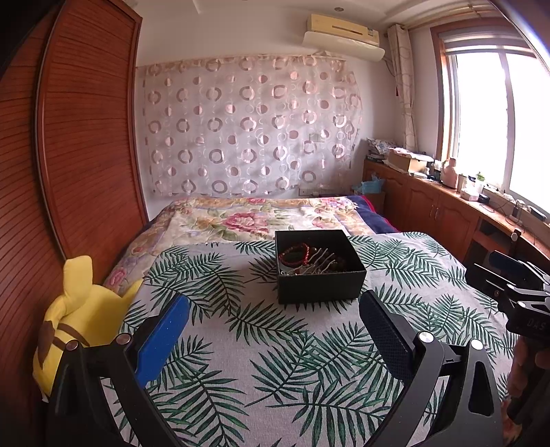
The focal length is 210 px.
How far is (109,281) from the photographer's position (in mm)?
630

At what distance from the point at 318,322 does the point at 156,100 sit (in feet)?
7.62

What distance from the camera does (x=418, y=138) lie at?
1658 mm

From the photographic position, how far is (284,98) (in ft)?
5.80

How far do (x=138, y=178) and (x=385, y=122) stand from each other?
2.48 m

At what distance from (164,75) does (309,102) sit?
4.978ft

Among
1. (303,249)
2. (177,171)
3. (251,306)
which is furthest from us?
(177,171)

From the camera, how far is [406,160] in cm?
149.6

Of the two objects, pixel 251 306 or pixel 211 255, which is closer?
pixel 251 306

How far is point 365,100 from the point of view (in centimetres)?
183.1

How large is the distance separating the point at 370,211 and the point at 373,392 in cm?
135.3

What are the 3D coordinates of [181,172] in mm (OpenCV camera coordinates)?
(-963, -637, 1980)

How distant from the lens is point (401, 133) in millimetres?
1797

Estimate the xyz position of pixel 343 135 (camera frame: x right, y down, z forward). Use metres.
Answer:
(0.728, -1.045, 1.987)

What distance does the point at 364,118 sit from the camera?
1.93 metres

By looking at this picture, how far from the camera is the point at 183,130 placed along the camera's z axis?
1781 millimetres

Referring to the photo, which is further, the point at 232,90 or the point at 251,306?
the point at 232,90

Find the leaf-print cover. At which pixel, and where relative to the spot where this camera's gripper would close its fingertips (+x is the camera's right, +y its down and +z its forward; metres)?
[275, 361], offset (0.001, 0.117, 0.089)
